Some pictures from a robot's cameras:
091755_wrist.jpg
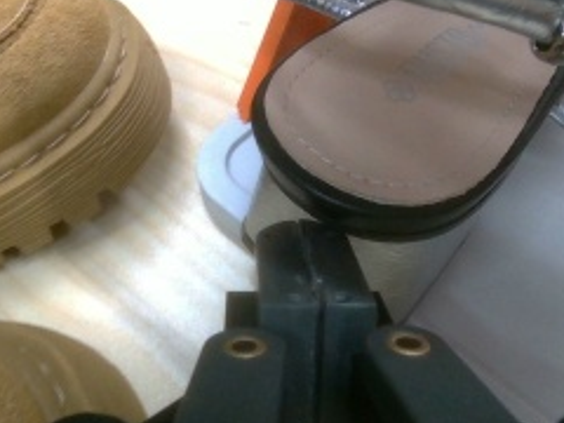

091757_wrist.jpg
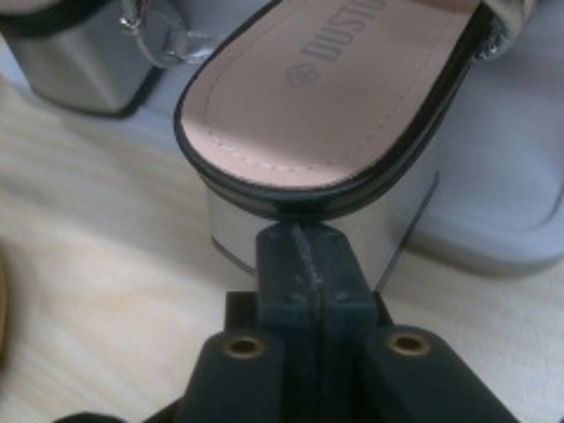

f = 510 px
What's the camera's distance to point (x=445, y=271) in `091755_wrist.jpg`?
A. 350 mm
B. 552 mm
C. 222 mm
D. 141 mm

D

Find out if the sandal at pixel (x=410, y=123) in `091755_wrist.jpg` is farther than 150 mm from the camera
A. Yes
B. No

B

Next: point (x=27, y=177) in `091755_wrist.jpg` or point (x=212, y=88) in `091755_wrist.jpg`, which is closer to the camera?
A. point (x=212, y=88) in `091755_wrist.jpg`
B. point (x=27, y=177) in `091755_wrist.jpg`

B

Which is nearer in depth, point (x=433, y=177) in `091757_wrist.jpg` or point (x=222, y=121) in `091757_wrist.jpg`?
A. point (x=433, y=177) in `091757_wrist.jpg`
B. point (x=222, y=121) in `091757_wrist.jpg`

B

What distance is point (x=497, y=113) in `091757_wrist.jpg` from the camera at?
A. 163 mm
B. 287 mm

A

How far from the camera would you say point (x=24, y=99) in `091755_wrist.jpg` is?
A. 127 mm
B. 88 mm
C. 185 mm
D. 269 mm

A

